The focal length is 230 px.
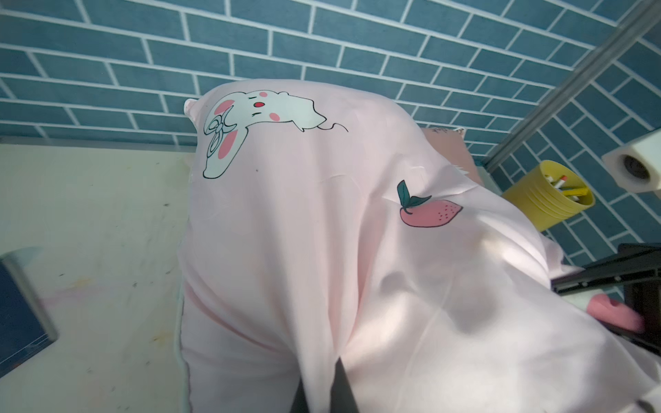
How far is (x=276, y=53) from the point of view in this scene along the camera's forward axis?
399mm

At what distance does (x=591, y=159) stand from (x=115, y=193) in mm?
989

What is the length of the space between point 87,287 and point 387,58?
590 mm

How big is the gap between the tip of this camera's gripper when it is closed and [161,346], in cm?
32.2

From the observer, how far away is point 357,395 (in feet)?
0.297

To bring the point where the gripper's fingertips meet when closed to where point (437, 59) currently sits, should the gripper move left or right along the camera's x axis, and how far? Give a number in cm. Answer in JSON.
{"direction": "right", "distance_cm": 22.0}

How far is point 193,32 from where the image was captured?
1.151 feet

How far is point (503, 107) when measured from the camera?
60.2 centimetres

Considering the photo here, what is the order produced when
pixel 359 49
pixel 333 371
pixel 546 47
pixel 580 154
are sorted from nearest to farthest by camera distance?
pixel 333 371 < pixel 359 49 < pixel 546 47 < pixel 580 154

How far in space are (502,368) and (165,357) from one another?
0.369m

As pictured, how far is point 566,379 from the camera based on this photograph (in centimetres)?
8.5

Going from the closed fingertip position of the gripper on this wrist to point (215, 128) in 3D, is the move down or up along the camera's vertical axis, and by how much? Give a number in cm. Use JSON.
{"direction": "up", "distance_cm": 11.3}

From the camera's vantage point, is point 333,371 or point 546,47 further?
point 546,47

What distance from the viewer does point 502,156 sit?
27.93 inches

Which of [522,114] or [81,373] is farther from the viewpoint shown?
[522,114]

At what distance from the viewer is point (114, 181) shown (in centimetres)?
40.6

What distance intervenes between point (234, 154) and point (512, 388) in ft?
0.571

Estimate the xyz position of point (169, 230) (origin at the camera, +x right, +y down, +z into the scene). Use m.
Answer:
(-0.261, 0.027, 0.384)

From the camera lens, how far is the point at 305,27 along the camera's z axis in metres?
0.374

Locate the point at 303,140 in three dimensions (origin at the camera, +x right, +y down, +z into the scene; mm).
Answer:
(-16, -47, 161)

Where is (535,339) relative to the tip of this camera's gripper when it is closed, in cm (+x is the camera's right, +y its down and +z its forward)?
(8.2, -0.4, -0.5)

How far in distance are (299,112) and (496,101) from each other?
0.633 metres

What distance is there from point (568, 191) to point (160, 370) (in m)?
0.805

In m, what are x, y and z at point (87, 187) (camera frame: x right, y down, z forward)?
(-0.402, -0.041, 0.388)

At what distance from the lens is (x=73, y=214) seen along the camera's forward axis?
36.0 centimetres

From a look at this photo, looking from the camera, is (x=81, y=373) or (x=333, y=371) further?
(x=81, y=373)

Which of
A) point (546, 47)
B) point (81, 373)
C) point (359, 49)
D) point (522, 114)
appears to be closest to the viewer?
point (81, 373)
